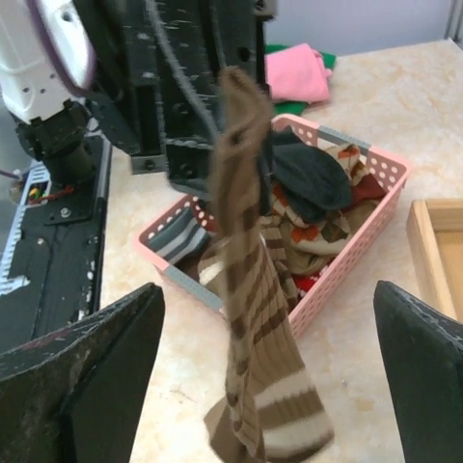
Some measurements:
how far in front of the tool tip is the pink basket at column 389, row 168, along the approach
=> 33.2cm
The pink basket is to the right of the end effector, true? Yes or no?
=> Yes
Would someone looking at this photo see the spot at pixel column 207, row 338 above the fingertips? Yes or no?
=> No
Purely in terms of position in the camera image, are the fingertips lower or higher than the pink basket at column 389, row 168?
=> Lower
